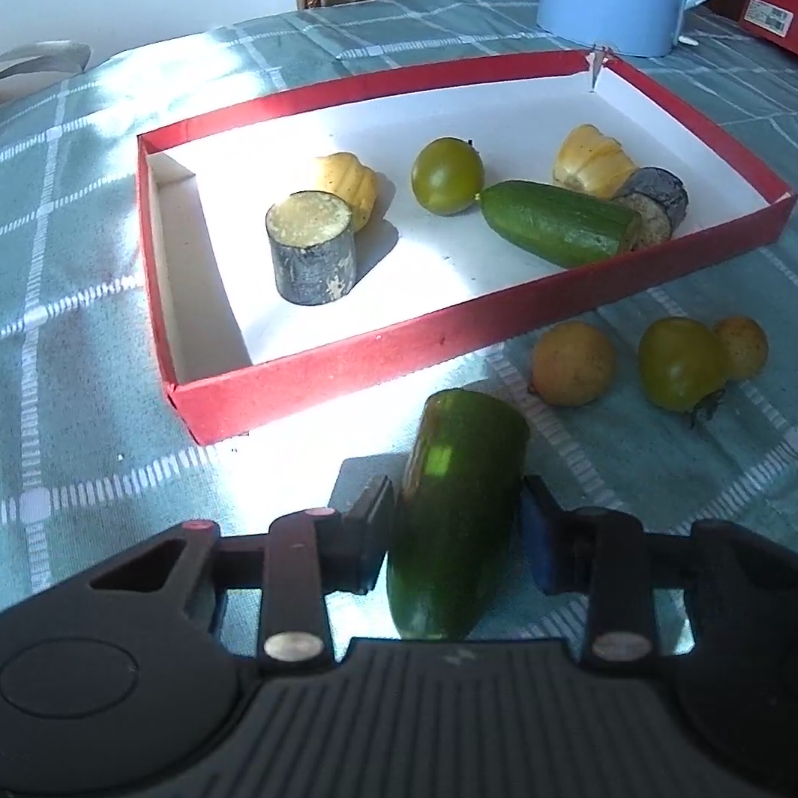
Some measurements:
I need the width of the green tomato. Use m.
0.034

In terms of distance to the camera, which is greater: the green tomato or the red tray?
green tomato

